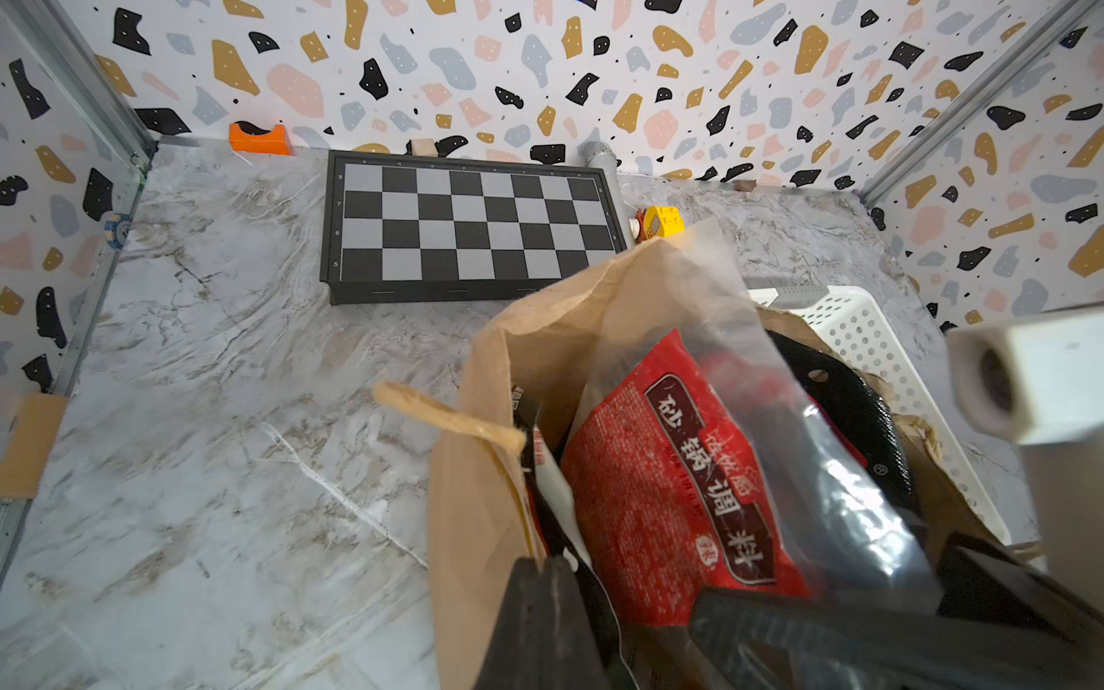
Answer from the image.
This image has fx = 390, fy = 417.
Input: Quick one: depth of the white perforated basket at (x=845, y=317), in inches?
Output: ~20.4 in
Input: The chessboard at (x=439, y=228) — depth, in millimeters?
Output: ~441 mm
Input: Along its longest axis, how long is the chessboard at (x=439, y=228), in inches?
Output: ~13.7 in
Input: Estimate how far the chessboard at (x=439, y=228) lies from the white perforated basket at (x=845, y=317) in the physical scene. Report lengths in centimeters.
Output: ~53.8 cm
